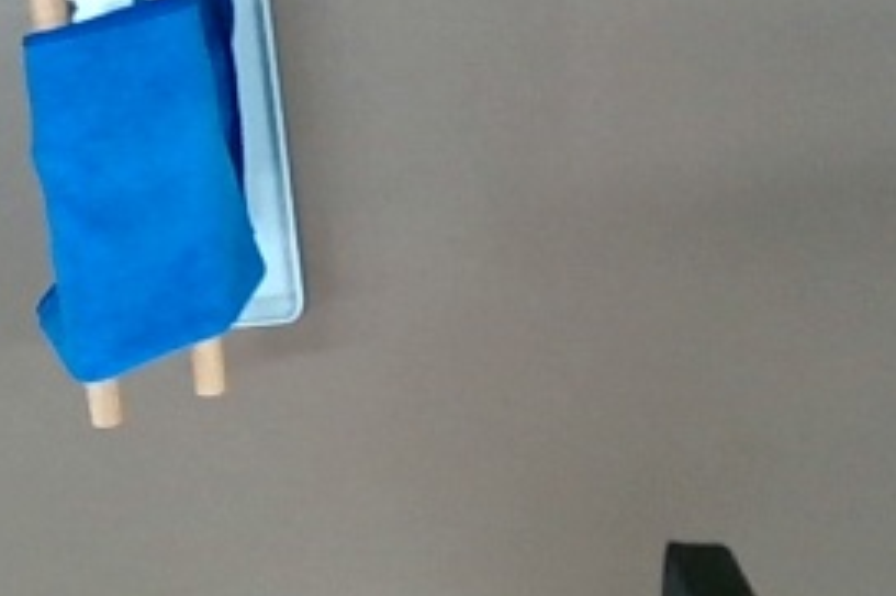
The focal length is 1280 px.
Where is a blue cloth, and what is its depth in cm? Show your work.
Position in the image: (133, 93)
Endpoints: (115, 10), (158, 353)
Size in pixels = √((158 - 115)² + (353 - 10)²) = 346 px
Actual size ≈ 14.6 cm
Distance = focal length × actual size / size in pixels = 1280 × 14.6 / 346 = 54.0 cm
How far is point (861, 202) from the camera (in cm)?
64.0
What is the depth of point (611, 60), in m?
0.638
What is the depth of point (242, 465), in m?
0.685
